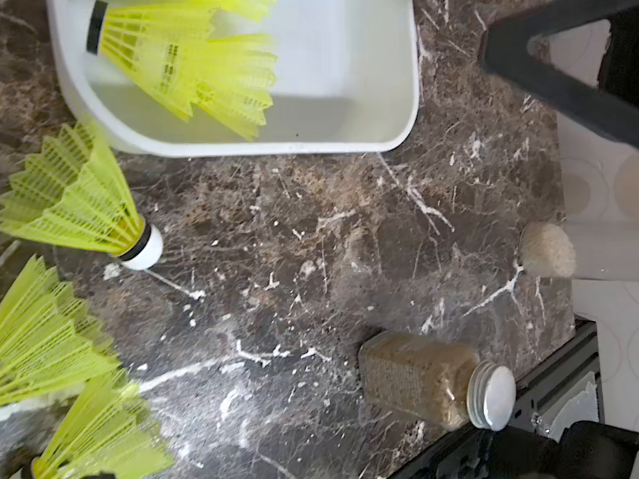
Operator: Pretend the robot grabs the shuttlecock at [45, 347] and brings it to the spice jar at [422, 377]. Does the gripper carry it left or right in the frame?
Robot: right
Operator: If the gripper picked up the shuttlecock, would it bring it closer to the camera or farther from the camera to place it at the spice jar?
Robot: farther
